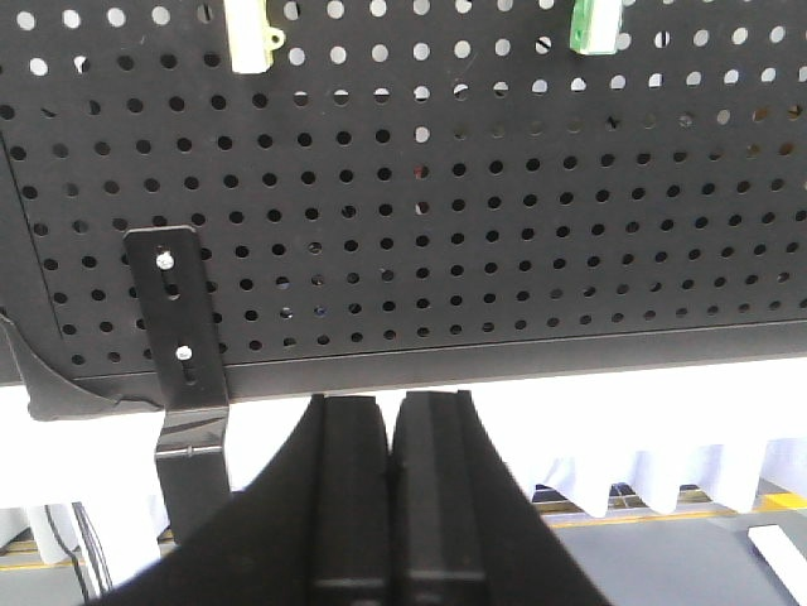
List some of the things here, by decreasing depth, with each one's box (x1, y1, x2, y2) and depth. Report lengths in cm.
1. black metal bracket: [125, 226, 229, 542]; 27.0 cm
2. black perforated metal panel: [0, 0, 807, 377]; 26.7 cm
3. yellow plastic hook: [224, 0, 285, 74]; 22.0 cm

